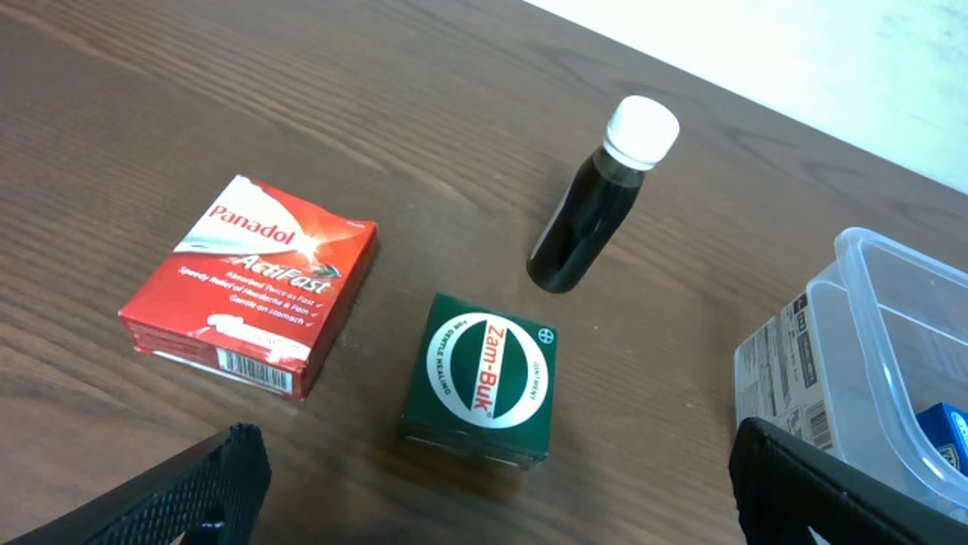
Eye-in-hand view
From the image, the width of the white cap at column 643, row 126 is estimated at 1.2 in.
